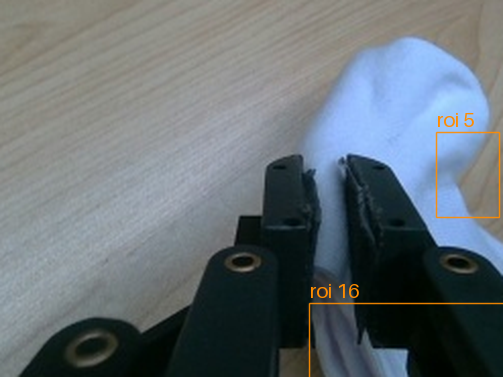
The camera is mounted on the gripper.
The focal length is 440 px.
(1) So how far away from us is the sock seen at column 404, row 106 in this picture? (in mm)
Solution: 123
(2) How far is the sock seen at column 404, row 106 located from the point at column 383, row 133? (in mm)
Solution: 13
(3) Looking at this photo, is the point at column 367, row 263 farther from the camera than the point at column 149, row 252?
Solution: No.
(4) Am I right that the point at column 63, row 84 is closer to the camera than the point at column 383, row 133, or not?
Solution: No.
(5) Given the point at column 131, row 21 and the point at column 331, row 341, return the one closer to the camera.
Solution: point at column 331, row 341
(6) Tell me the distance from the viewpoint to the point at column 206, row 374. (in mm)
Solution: 51
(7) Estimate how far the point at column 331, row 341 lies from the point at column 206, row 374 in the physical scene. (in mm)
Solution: 56
